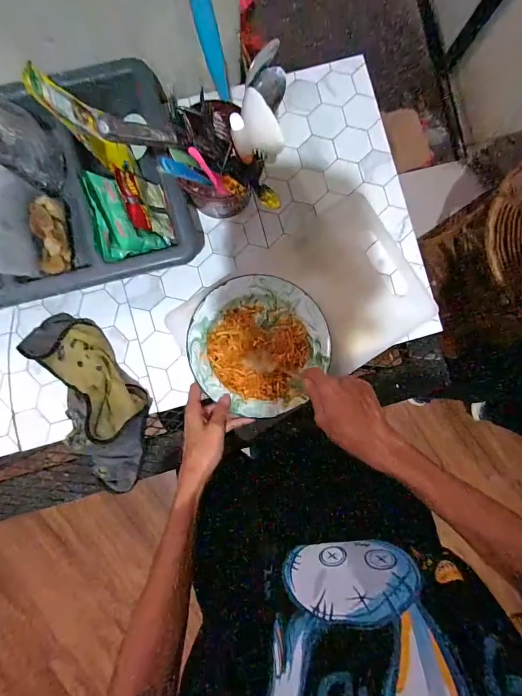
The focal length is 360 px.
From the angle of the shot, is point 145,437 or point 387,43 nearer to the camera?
point 145,437

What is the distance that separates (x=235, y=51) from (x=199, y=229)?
0.892 ft

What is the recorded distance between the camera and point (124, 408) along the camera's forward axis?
542 millimetres

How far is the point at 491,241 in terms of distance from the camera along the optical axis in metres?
0.982

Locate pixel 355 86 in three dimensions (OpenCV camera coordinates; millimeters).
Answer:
(162, -447, 615)

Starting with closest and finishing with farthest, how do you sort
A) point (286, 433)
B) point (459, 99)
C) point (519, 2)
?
point (286, 433) → point (519, 2) → point (459, 99)

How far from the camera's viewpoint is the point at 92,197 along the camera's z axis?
0.477m

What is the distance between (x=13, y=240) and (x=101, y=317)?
0.159 meters

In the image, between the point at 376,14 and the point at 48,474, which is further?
the point at 376,14

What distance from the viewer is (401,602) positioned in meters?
0.274

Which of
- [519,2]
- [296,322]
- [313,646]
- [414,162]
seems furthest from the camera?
[414,162]

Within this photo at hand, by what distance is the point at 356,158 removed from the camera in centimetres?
61.0

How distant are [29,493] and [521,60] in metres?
1.726

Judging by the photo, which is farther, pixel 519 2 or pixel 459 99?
pixel 459 99

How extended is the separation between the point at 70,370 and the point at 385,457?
0.467 m

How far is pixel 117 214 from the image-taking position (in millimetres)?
491

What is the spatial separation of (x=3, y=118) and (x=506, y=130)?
1.473 m

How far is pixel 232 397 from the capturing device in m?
0.534

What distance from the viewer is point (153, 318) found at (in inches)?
23.53

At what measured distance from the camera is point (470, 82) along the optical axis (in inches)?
50.64

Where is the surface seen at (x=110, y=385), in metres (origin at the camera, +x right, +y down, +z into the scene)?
(-0.228, 0.056, 0.541)

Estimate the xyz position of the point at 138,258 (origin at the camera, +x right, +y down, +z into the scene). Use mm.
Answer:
(-182, -133, 534)

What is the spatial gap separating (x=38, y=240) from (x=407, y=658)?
25.18 inches
